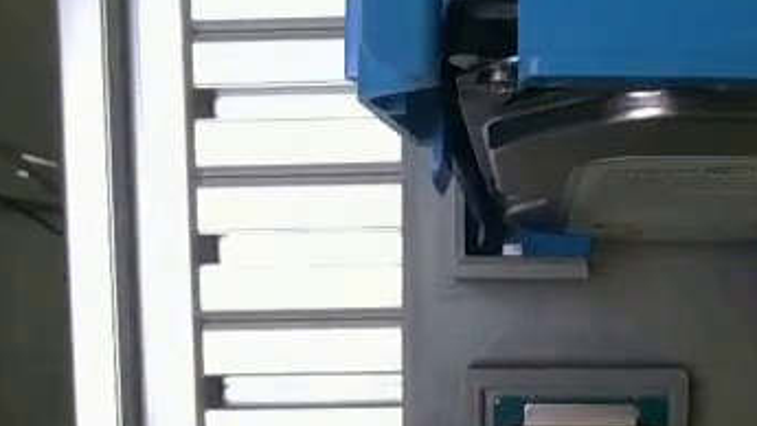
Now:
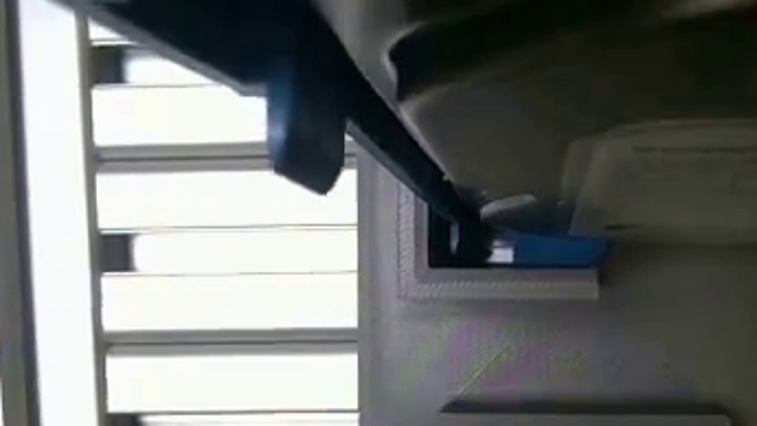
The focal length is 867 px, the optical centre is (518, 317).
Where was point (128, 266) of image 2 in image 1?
[216, 260]
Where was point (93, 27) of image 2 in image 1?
[197, 75]
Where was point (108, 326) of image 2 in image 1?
[204, 307]
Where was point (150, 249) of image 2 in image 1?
[235, 246]
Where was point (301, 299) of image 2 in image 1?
[356, 285]
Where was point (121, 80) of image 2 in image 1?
[213, 115]
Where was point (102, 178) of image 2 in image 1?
[201, 192]
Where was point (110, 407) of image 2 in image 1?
[206, 370]
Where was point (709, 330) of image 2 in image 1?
[672, 306]
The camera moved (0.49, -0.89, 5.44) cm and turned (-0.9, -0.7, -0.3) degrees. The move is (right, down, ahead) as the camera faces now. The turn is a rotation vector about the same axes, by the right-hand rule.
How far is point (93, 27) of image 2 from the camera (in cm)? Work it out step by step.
Same point in image 1: (197, 75)
Lens distortion: small
With the camera's turn undone = (197, 75) rotated by (0.9, 0.7, 0.3) degrees = (209, 60)
Parallax in x = 209 - 93 = 116 px
Pixels from centre = 209 - 518 = -309 px
Depth = (focal length * move right - pixels from centre * move ahead) / parallax = (867 * 0.49 - (-309) * 5.44) / 116 = (424.83 - (-1680.96)) / 116 = 2105.79 / 116 = 18.2 cm
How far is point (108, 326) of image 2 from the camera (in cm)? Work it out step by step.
Same point in image 1: (204, 307)
Lens distortion: small
With the camera's turn undone = (204, 307) rotated by (0.9, 0.7, 0.3) degrees = (216, 292)
Parallax in x = 216 - 108 = 108 px
Pixels from centre = 216 - 518 = -302 px
Depth = (focal length * move right - pixels from centre * move ahead) / parallax = (867 * 0.49 - (-302) * 5.44) / 108 = (424.83 - (-1642.88)) / 108 = 2067.71 / 108 = 19.1 cm
